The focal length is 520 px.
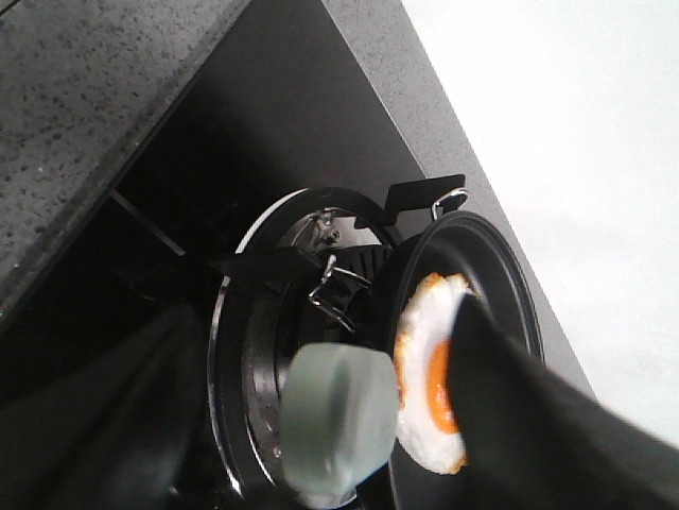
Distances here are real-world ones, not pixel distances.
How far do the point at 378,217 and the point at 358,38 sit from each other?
133 mm

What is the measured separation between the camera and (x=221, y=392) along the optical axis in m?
0.21

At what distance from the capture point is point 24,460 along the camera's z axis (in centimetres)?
6.4

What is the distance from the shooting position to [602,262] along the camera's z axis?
0.57m

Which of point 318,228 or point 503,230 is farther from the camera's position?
point 503,230

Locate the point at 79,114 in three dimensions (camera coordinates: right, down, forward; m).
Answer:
(-0.095, -0.042, 0.190)

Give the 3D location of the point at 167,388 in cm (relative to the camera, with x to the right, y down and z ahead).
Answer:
(-3.2, 2.9, 9.6)

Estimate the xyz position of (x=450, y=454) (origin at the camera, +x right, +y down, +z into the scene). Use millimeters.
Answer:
(49, 100, 235)

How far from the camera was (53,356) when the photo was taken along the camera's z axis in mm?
172

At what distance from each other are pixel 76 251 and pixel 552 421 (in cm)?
16.1

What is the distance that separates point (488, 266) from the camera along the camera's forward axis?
0.28m

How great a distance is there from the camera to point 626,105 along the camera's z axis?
41.3cm

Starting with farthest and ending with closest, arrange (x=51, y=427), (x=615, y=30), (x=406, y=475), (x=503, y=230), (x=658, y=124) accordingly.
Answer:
1. (x=503, y=230)
2. (x=658, y=124)
3. (x=615, y=30)
4. (x=406, y=475)
5. (x=51, y=427)

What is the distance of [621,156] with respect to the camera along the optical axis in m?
0.45

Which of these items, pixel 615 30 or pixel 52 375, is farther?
pixel 615 30

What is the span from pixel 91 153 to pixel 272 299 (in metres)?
0.09

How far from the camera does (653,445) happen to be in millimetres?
71

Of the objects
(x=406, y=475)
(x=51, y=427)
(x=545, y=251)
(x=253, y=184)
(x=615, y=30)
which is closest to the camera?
(x=51, y=427)

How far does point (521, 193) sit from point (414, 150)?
0.589 ft

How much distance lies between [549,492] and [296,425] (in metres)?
0.05

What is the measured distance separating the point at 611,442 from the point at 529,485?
0.02m

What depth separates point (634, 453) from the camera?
7.1cm

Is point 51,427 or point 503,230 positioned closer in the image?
point 51,427
